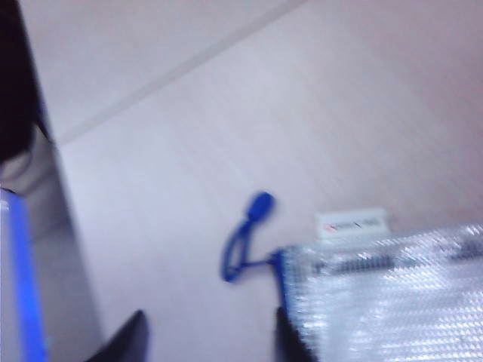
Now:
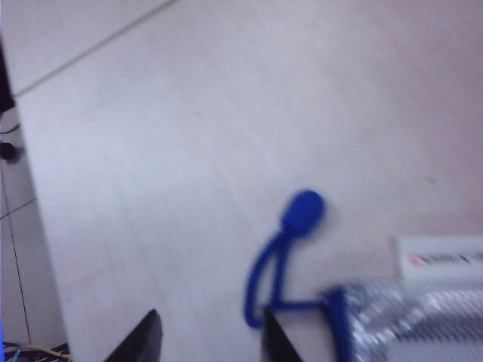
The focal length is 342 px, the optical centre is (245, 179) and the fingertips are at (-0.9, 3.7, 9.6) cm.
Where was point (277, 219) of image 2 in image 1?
[242, 212]
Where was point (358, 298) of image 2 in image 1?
[293, 253]
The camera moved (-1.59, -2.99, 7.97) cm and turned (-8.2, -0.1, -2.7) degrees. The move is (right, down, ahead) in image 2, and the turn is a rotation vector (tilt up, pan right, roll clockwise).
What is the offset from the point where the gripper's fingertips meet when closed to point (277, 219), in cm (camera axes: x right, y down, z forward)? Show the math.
Same point in image 1: (242, 212)
Lens distortion: small
Corrected for the turn = (242, 212) rotated by (8.2, 0.1, 2.7) degrees = (242, 163)
Disparity in y = 163 - 219 = -56 px
Pixels from centre = 163 - 179 = -16 px
Depth = (focal length * move down - pixels from centre * move ahead) / disparity = (342 * (-2.99) - (-16) * 7.97) / (-56) = (-1022.58 - (-127.52)) / (-56) = -895.06 / (-56) = 16.0 cm
Right of the camera = (x - centre x) * depth / focal length = (277 - 245) * 16.0 / 342 = 1.5 cm
Down from the camera = (y - centre y) * depth / focal length = (219 - 179) * 16.0 / 342 = 1.9 cm
Offset = (right, down, depth) - fingertips = (1.5, 1.9, 16.0) - (-0.9, 3.7, 9.6) = (2.4, -1.8, 6.4) cm
Would the fingertips close on that exact spot? no
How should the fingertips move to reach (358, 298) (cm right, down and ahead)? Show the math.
Same point in image 1: (293, 253)
Lens distortion: small
Corrected for the turn = (293, 253) rotated by (8.2, 0.1, 2.7) degrees = (290, 205)
Disparity in y = 205 - 298 = -93 px
Pixels from centre = 205 - 179 = 26 px
Depth = (focal length * move down - pixels from centre * move ahead) / disparity = (342 * (-2.99) - 26 * 7.97) / (-93) = (-1022.58 - 207.22) / (-93) = -1229.8 / (-93) = 13.2 cm
Right of the camera = (x - centre x) * depth / focal length = (358 - 245) * 13.2 / 342 = 4.4 cm
Down from the camera = (y - centre y) * depth / focal length = (298 - 179) * 13.2 / 342 = 4.6 cm
Offset = (right, down, depth) - fingertips = (4.4, 4.6, 13.2) - (-0.9, 3.7, 9.6) = (5.3, 0.9, 3.6) cm
Would the fingertips close on that exact spot? no
